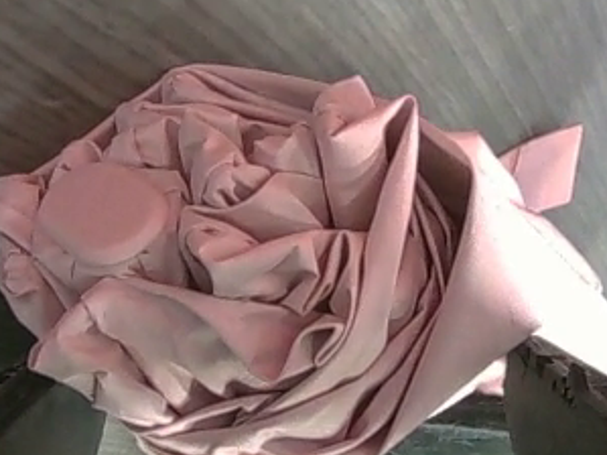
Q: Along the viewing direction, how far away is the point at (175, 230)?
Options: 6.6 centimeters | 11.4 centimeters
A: 11.4 centimeters
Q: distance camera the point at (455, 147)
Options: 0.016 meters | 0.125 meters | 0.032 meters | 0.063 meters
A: 0.125 meters
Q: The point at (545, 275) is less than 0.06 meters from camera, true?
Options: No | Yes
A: No
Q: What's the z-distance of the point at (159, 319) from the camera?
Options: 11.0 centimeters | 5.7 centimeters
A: 11.0 centimeters
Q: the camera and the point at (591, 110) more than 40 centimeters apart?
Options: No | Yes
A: No
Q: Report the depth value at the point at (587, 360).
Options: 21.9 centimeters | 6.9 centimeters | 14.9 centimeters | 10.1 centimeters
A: 14.9 centimeters
